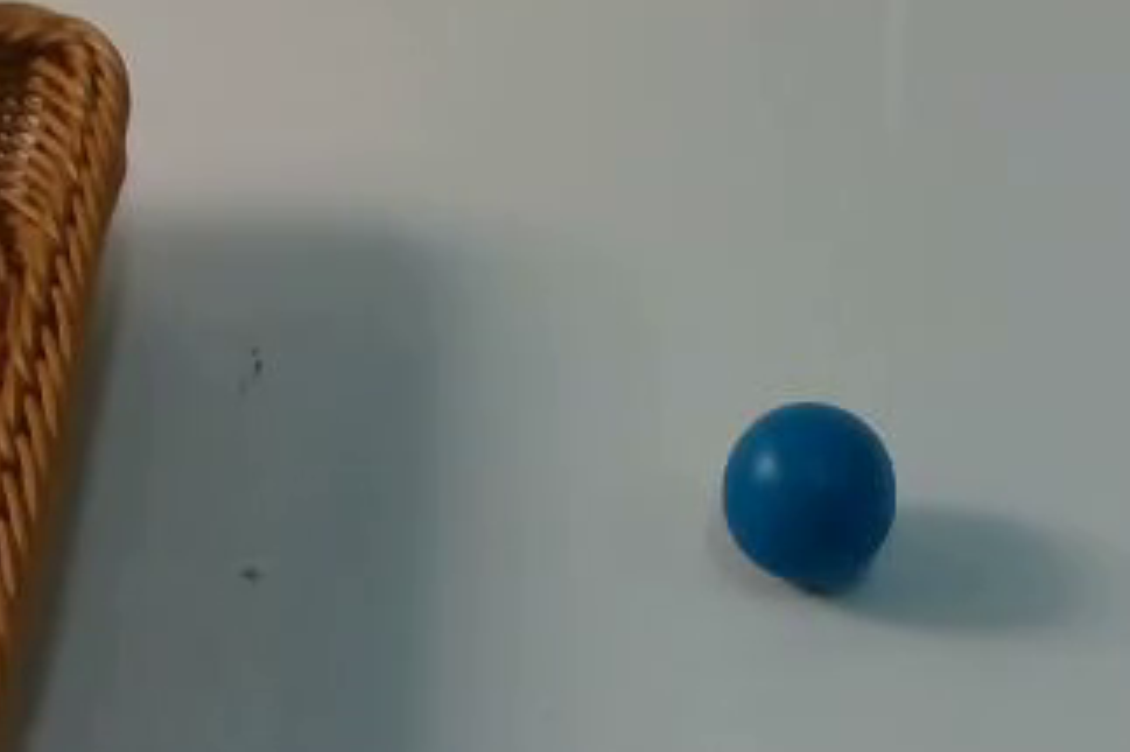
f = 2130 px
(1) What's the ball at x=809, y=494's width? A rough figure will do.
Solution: Around 4 centimeters across.
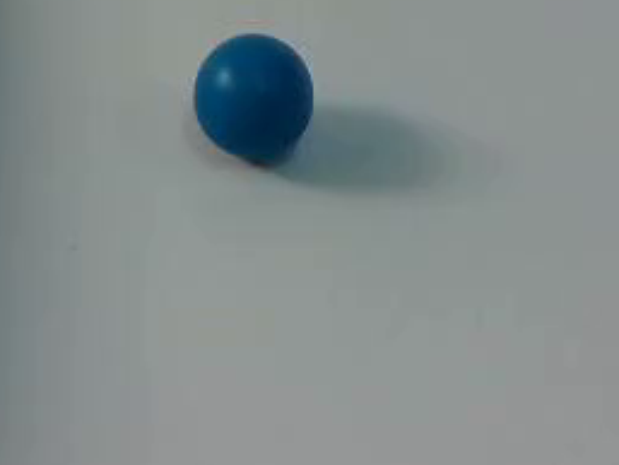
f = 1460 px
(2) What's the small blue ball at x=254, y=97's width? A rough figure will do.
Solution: Around 4 centimeters across.
